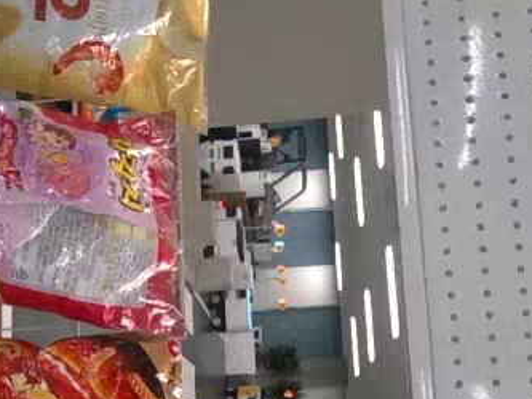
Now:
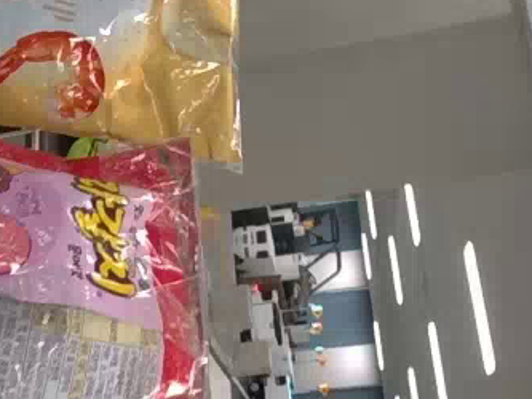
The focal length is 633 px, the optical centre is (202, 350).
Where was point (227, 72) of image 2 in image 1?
[200, 66]
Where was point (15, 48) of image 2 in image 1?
[70, 51]
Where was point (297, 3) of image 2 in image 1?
out of view
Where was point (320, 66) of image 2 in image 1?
out of view
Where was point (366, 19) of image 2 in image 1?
out of view
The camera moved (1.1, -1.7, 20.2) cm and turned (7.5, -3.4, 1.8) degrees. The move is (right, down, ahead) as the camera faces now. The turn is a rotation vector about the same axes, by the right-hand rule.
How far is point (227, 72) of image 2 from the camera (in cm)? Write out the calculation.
In image 1: (200, 66)
Lens distortion: small
Without the rotation = (200, 66) rotated by (-7.5, 3.4, -1.8) degrees = (230, 160)
Disparity in y = 160 - 72 = 88 px
Pixels from centre = 160 - 350 = -190 px
Depth = (focal length · move down - pixels from centre · move ahead) / disparity = (633 · (-1.7) - (-190) · 20.2) / 88 = (-1076.1 - (-3838)) / 88 = 2761.9 / 88 = 31.4 cm
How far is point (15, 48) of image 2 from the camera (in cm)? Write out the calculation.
In image 1: (70, 51)
Lens distortion: small
Without the rotation = (70, 51) rotated by (-7.5, 3.4, -1.8) degrees = (107, 153)
Disparity in y = 153 - 48 = 105 px
Pixels from centre = 153 - 350 = -197 px
Depth = (focal length · move down - pixels from centre · move ahead) / disparity = (633 · (-1.7) - (-197) · 20.2) / 105 = (-1076.1 - (-3979.4)) / 105 = 2903.3 / 105 = 27.7 cm
